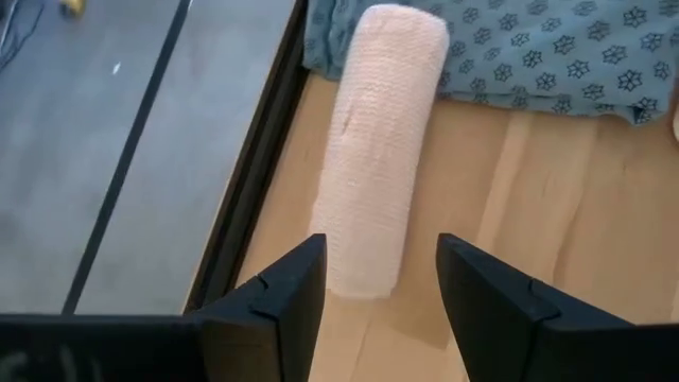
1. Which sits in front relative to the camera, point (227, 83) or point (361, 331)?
point (361, 331)
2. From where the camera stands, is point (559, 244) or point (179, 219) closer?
point (559, 244)
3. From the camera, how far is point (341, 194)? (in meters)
0.197 metres
